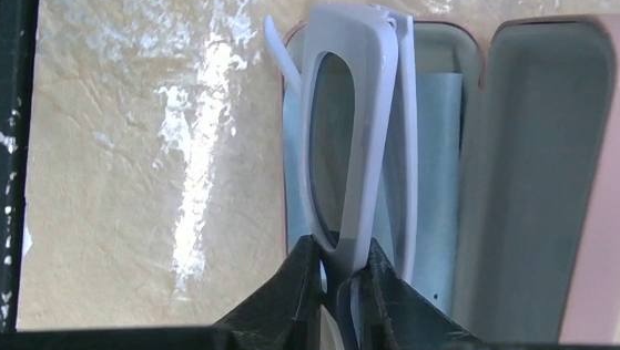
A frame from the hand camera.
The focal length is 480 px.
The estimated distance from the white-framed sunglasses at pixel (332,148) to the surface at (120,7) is 10.2 centimeters.
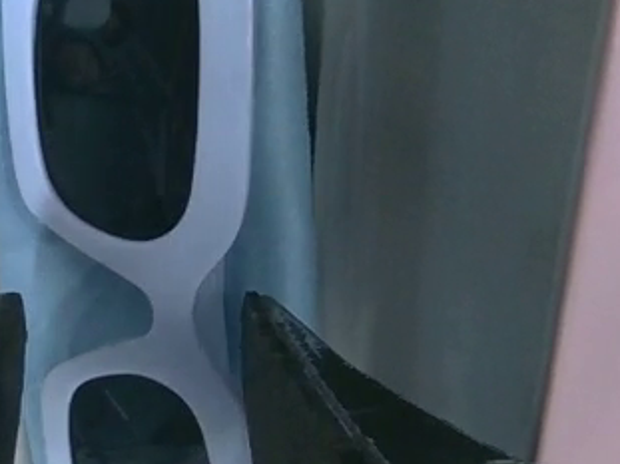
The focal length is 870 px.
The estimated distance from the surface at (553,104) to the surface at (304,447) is 4.5 centimeters.
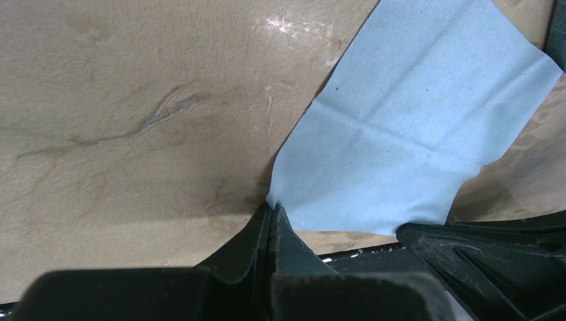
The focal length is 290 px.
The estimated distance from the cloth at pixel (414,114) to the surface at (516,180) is 14.6 centimeters.
